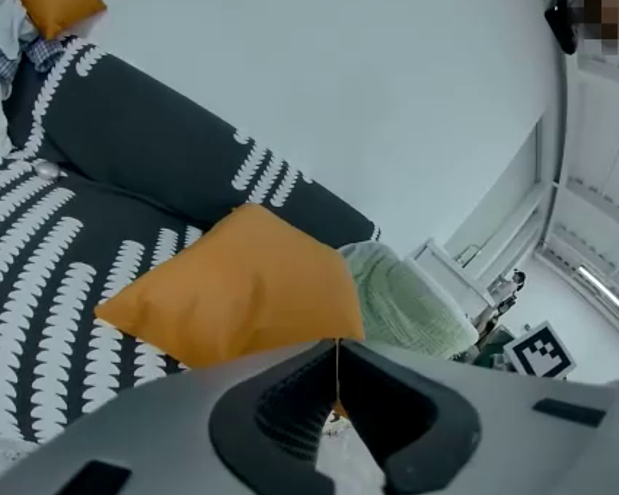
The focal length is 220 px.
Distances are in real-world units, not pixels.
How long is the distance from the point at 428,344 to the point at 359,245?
47.4cm

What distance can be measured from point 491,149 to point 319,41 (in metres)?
1.276

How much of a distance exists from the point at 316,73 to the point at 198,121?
1.283ft

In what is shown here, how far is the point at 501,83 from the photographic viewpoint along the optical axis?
769 mm

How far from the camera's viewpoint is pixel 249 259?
0.303 meters

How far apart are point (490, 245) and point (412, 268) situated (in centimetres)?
259.7

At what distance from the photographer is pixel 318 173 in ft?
2.643

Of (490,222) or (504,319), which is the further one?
(504,319)

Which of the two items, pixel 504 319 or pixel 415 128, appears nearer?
pixel 415 128

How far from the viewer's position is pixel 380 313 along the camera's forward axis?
0.673 m

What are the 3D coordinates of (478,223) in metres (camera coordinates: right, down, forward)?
(1.801, -0.240, 1.945)

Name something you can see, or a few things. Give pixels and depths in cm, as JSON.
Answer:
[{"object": "cushion", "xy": [243, 287], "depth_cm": 27.4}]

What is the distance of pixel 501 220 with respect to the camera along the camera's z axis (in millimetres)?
2193

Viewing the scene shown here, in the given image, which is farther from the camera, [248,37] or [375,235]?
[375,235]

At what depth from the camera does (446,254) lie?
1.281 m

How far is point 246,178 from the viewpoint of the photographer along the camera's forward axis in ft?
2.064

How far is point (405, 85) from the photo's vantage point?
2.231ft

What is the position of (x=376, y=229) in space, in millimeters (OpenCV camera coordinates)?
(324, -88, 1031)
